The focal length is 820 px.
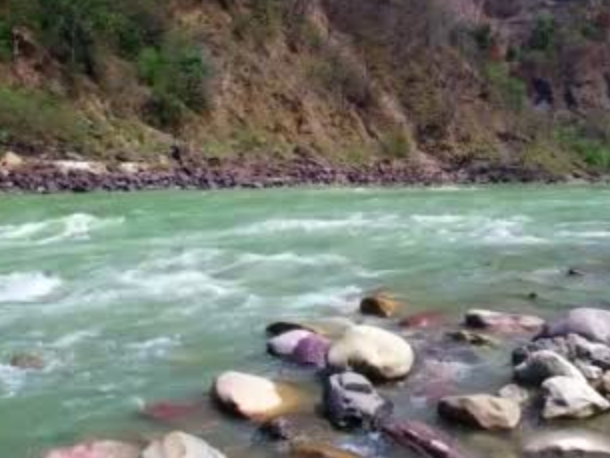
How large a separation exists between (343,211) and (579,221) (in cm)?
521

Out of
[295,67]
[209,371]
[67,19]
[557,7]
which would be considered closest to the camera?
[209,371]

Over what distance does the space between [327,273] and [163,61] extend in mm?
25774

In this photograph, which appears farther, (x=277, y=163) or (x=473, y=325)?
(x=277, y=163)

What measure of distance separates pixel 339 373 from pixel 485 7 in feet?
193

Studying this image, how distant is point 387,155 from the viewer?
130 feet

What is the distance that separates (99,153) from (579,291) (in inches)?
869

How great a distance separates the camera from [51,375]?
556 cm

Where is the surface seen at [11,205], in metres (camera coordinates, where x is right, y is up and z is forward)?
(-6.24, 0.50, 18.49)

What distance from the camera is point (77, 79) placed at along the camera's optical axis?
3122 cm

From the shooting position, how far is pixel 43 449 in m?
4.30

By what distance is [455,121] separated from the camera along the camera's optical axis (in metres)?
44.6

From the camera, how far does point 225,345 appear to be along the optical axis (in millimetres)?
6260

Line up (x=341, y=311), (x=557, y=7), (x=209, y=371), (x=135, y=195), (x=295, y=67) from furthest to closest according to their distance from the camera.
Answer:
1. (x=557, y=7)
2. (x=295, y=67)
3. (x=135, y=195)
4. (x=341, y=311)
5. (x=209, y=371)

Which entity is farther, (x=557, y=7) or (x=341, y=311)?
(x=557, y=7)

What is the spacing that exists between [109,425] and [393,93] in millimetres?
40480

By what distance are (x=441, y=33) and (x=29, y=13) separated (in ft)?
83.6

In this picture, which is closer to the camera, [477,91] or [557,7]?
[477,91]

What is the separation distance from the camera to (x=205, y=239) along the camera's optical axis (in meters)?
12.9

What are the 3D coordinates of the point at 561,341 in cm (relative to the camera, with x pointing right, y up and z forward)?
(175, -77, 549)

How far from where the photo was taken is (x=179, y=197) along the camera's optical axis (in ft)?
71.7

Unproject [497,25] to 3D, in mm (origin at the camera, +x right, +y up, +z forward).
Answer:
(13835, 14696, 58850)

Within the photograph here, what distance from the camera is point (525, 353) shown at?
5.41 meters
